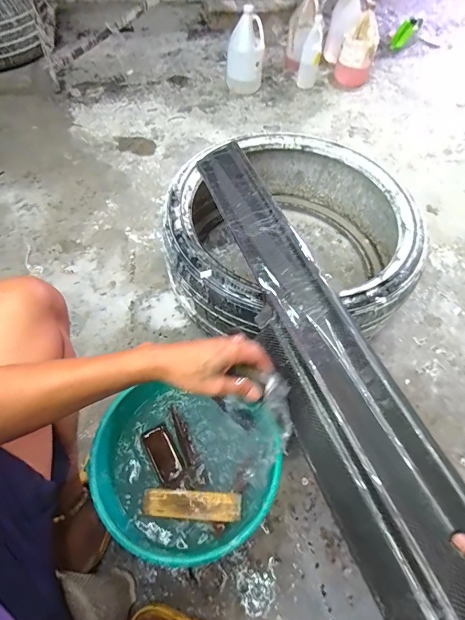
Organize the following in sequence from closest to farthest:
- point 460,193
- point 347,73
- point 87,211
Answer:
point 87,211, point 460,193, point 347,73

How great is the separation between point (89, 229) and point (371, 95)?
1377 mm

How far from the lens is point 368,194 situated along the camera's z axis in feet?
3.326

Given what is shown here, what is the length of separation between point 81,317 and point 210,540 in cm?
64.2

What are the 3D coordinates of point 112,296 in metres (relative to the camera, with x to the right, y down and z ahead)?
(-0.333, -0.039, 0.967)

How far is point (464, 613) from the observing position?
408 millimetres

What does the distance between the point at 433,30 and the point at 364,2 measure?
2.452 ft

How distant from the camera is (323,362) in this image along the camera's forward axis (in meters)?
0.553

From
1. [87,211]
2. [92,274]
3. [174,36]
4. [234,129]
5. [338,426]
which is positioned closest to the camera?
[338,426]

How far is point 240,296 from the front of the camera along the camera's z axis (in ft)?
2.256

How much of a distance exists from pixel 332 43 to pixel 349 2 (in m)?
0.171

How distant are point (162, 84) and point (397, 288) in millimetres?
1426

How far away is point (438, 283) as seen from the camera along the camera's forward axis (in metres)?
1.022

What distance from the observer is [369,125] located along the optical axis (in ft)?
4.796

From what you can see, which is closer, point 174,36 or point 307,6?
point 307,6

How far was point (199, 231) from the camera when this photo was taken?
1.086m

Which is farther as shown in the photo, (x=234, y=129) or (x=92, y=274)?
(x=234, y=129)

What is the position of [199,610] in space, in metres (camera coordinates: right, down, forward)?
(-0.058, 0.525, 0.606)

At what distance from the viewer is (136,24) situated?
1.781 m

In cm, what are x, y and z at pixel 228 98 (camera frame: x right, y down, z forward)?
(-1.7, -93.1, 152.9)

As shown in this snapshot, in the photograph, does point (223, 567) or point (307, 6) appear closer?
point (223, 567)

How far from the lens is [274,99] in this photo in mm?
1545

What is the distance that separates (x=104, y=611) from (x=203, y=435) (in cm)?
27.5
